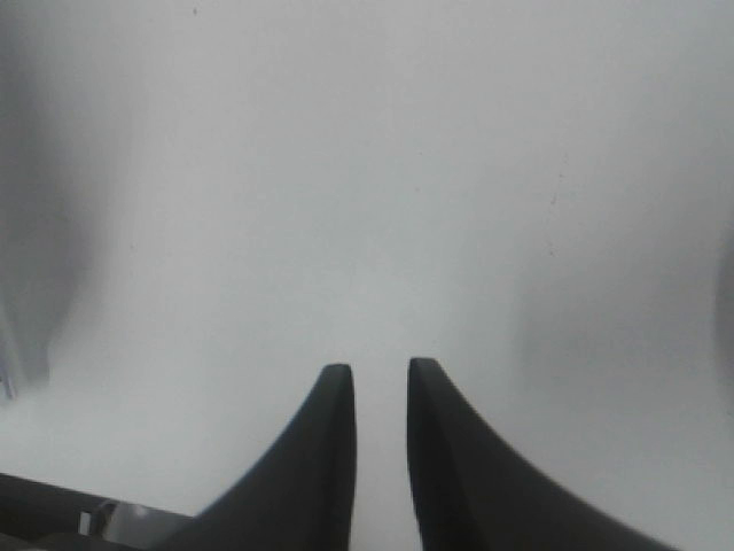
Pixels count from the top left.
Q: How far does the camera sit from the spot at pixel column 231, row 90?
Options: 202 millimeters | 400 millimeters | 284 millimeters | 563 millimeters
A: 284 millimeters
Q: In the actual world, the spot at pixel column 532, row 226 is how far from the spot at pixel column 676, row 239?
Options: 29 millimeters | 55 millimeters
A: 55 millimeters
Q: Note to self: check how much farther the spot at pixel column 156, row 56 is from the camera than the spot at pixel column 522, row 160.
Options: 10 millimeters | 106 millimeters | 49 millimeters | 23 millimeters
A: 49 millimeters
Q: Say which is nearer to the lens: the spot at pixel column 532, row 226 or the spot at pixel column 142, row 146.
Options: the spot at pixel column 532, row 226 | the spot at pixel column 142, row 146
A: the spot at pixel column 532, row 226
Q: how far away is the spot at pixel column 676, row 239 from the camera in this shot
Options: 391 millimeters | 136 millimeters | 80 millimeters | 231 millimeters
A: 231 millimeters
Q: From where this photo was taken, how far away is the spot at pixel column 686, row 409?
Options: 223 millimeters | 384 millimeters | 660 millimeters
A: 223 millimeters
Q: Roughly how far is the spot at pixel column 142, row 146 from the spot at pixel column 686, row 409 in the actual scene?
Options: 84 millimeters | 274 millimeters | 47 millimeters | 152 millimeters
A: 274 millimeters
